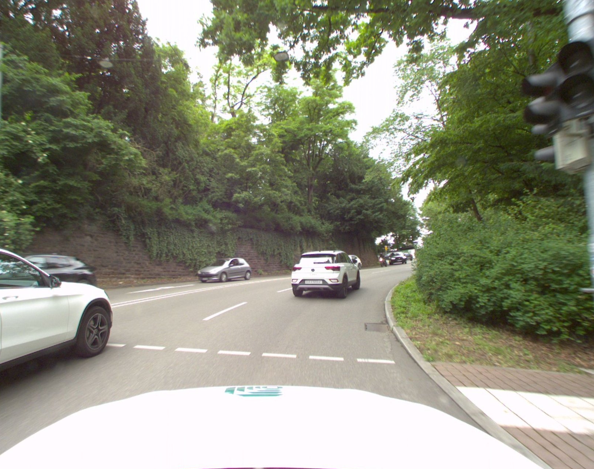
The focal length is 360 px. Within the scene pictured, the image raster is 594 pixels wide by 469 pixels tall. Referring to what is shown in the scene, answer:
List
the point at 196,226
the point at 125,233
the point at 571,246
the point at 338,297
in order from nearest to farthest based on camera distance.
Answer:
the point at 571,246
the point at 338,297
the point at 125,233
the point at 196,226

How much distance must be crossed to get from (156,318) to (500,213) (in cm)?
766

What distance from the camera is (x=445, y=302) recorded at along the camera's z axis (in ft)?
26.1

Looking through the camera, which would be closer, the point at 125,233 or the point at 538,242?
the point at 538,242

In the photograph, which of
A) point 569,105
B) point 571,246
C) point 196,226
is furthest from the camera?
point 196,226

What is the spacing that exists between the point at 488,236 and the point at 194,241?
18680 millimetres

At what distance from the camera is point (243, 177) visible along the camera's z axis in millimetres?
29220

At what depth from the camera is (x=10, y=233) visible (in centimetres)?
1242

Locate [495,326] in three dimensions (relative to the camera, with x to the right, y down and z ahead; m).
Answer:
(3.56, 1.68, 7.01)

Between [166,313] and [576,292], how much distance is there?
25.9ft

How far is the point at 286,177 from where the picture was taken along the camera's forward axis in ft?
114

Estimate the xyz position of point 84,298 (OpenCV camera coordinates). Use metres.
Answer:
(-3.04, 0.89, 4.68)

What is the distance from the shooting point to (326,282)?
11.1 meters

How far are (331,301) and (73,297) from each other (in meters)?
7.93

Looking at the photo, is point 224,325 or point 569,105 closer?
point 569,105

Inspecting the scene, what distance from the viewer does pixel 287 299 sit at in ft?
37.6

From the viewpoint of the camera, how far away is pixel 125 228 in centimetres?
1872

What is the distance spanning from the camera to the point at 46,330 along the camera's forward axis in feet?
12.7

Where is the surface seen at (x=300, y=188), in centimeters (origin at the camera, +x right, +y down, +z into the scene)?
(12, -458, 3690)

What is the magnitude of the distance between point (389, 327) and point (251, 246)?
21.7 meters

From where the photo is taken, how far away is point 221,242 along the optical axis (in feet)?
84.6

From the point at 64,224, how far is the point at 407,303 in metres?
15.0
